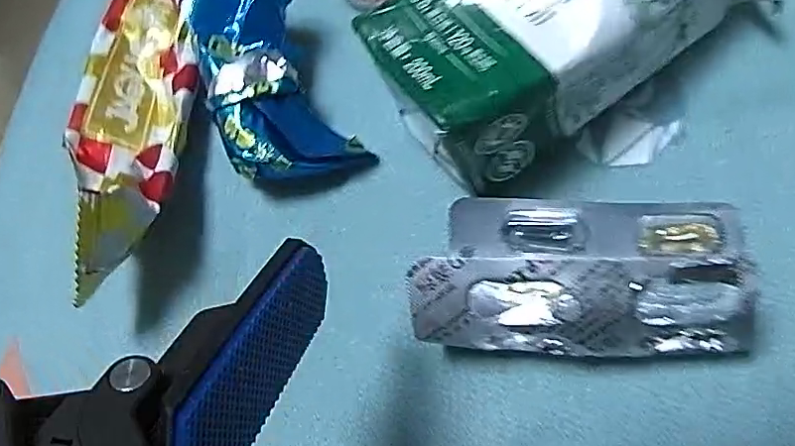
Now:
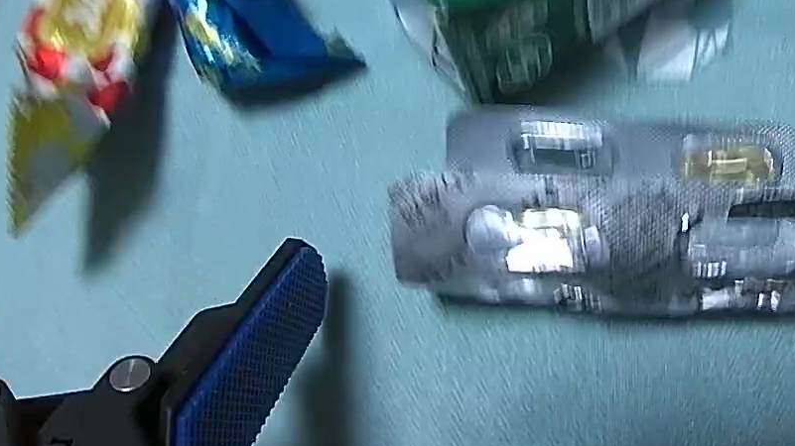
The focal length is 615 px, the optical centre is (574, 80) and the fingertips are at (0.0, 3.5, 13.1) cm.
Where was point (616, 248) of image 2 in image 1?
[584, 307]
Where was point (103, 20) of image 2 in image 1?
[140, 114]
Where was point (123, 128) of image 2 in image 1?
[168, 212]
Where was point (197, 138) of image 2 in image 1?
[235, 222]
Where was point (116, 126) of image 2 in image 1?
[163, 211]
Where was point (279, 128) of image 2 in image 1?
[307, 214]
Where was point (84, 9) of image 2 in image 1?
[121, 104]
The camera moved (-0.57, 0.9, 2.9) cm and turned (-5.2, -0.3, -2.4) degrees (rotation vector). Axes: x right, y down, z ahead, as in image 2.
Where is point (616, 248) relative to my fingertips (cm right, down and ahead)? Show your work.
In image 1: (584, 307)
Lens distortion: small
With the camera's turn undone = (584, 307) rotated by (5.2, 0.3, 2.4) degrees = (579, 246)
Shift in x = 579 - 616 = -37 px
Pixels from centre = 579 - 574 = 5 px
Depth = (focal length × move right - pixels from centre × move ahead) / shift = (615 × (-0.57) - 5 × 2.9) / (-37) = (-350.55 - 14.5) / (-37) = -365.05 / (-37) = 9.9 cm
Right of the camera = (x - centre x) × depth / focal length = (616 - 574) × 9.9 / 615 = 0.7 cm
Down from the camera = (y - centre y) × depth / focal length = (248 - 80) × 9.9 / 615 = 2.7 cm
Offset = (right, down, depth) - fingertips = (0.7, 2.7, 9.9) - (0.0, 3.5, 13.1) = (0.7, -0.8, -3.2) cm
If I closed now, would that point be between the fingertips? maybe
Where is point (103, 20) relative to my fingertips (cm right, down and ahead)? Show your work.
In image 1: (140, 114)
Lens distortion: too large to triangulate
Depth ≈ 14.8 cm
Right of the camera ≈ -14.6 cm
Down from the camera ≈ -1.9 cm
Offset = (right, down, depth) - fingertips = (-14.6, -1.9, 14.8) - (0.0, 3.5, 13.1) = (-14.6, -5.4, 1.7) cm
If I closed now, would that point be between the fingertips? no
